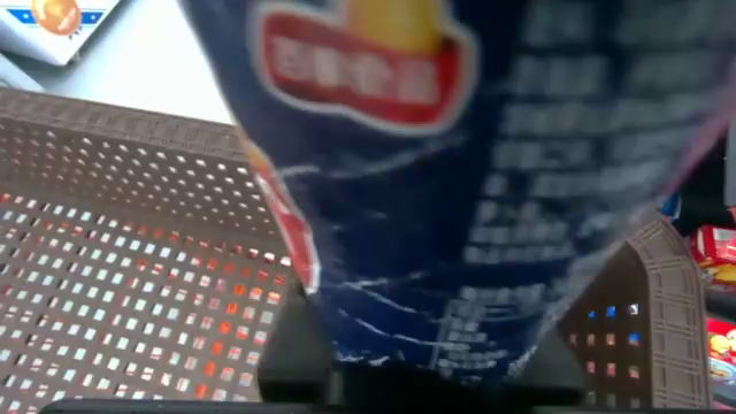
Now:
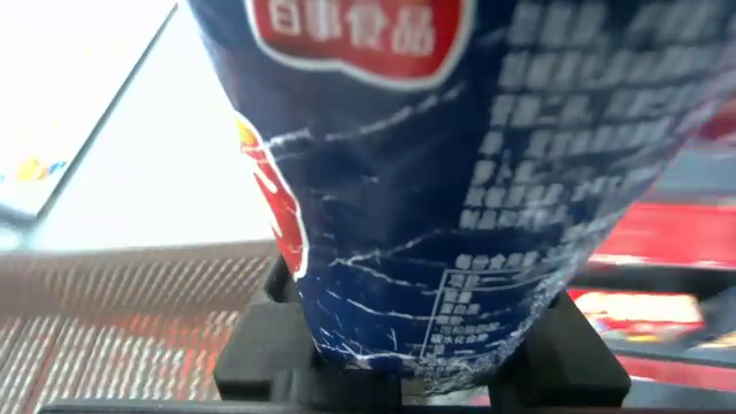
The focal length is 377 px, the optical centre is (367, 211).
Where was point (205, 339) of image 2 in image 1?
[243, 283]
